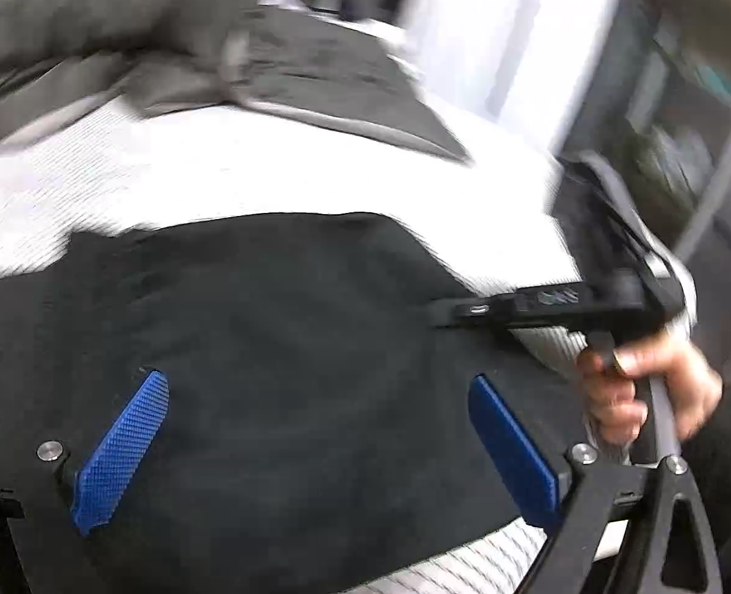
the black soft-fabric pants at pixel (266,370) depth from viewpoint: 8.0 inches
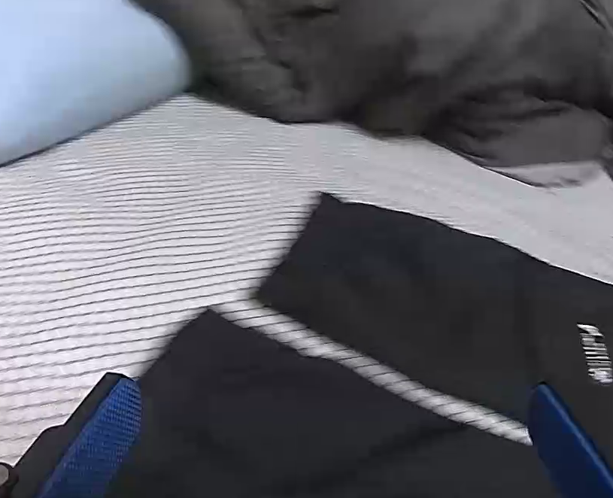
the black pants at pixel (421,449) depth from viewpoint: 8.8 inches
